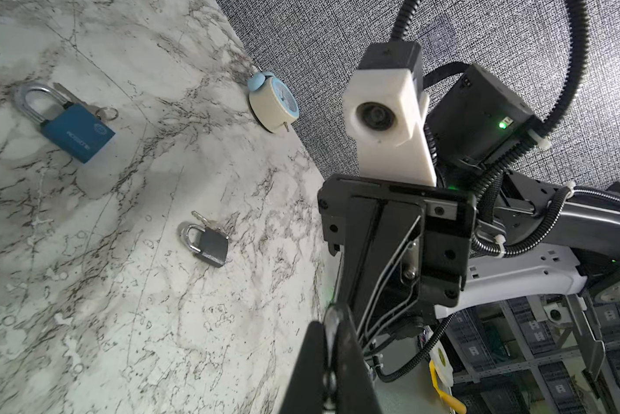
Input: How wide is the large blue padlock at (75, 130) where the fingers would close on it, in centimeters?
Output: My estimate is 3.2 cm.
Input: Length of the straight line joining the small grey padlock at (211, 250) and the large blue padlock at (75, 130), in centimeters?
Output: ~14.9 cm
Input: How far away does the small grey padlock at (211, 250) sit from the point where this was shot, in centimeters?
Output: The small grey padlock at (211, 250) sits about 29.7 cm away.
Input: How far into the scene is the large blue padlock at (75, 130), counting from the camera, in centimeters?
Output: About 22.8 cm.
